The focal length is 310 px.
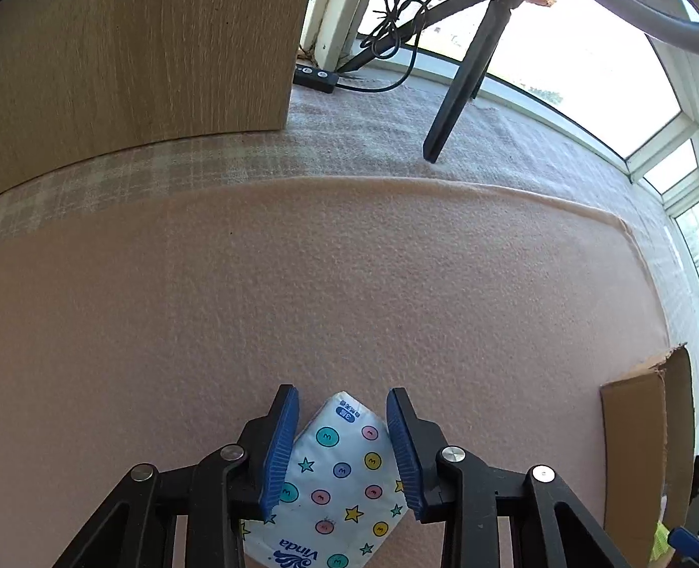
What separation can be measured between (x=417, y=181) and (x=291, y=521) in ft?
0.673

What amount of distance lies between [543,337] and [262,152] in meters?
0.229

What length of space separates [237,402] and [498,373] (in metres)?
0.144

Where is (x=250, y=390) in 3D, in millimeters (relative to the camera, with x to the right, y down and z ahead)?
(-43, 46, 123)

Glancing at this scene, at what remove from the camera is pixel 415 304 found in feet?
0.541

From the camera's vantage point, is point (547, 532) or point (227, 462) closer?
point (547, 532)

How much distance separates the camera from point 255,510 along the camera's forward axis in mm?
55

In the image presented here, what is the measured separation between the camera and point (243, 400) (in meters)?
0.121

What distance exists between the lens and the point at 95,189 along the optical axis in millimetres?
139

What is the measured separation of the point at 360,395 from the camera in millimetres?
136

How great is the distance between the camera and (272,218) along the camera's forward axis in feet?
0.531

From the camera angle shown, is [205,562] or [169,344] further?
[169,344]

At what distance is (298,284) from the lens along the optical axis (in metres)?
0.150

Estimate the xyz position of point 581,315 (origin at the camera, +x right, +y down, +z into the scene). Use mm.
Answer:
(203, 22, 214)

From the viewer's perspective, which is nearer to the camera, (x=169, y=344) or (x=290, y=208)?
(x=169, y=344)

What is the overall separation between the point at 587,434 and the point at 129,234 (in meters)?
0.340

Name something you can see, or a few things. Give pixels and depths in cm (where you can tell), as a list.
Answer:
- wooden board (115,60)
- tissue pack (335,492): 9.1 cm
- pink cloth (340,282): 15.7 cm

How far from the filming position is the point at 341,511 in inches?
3.44
